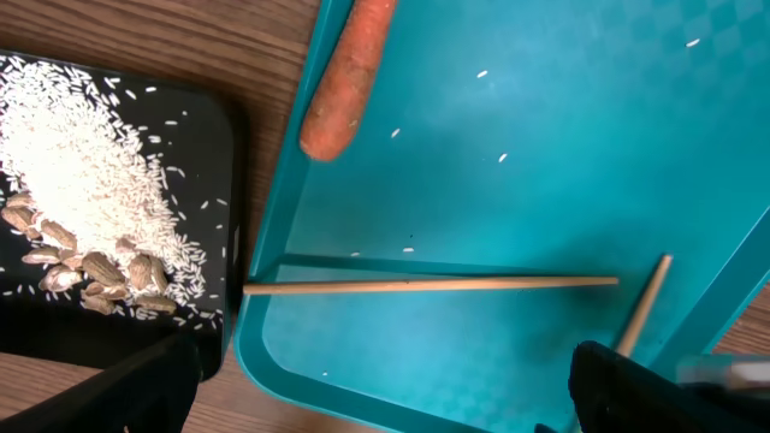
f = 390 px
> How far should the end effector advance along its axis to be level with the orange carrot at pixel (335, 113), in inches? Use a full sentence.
The approach depth from the fingertips to the orange carrot at pixel (335, 113) is about 5.2 in.
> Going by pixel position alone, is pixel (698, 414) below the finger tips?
Yes.
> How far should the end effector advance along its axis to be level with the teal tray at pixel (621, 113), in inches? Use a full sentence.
The approach depth from the fingertips to the teal tray at pixel (621, 113) is about 6.0 in.
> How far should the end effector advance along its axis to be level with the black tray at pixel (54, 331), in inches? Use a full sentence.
The approach depth from the fingertips to the black tray at pixel (54, 331) is about 5.2 in.
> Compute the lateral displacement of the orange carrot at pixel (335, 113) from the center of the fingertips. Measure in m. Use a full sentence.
To line the gripper up with the orange carrot at pixel (335, 113), it needs to move 0.026 m left.
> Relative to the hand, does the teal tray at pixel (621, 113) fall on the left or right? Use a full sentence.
Relative to the end effector, the teal tray at pixel (621, 113) falls on the right.
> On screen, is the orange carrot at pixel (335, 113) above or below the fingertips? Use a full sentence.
The orange carrot at pixel (335, 113) appears above the fingertips in the shot.
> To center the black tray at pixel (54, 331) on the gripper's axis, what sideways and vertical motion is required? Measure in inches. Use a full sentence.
It's 9.0 in left and 4.5 in down in the gripper's frame.
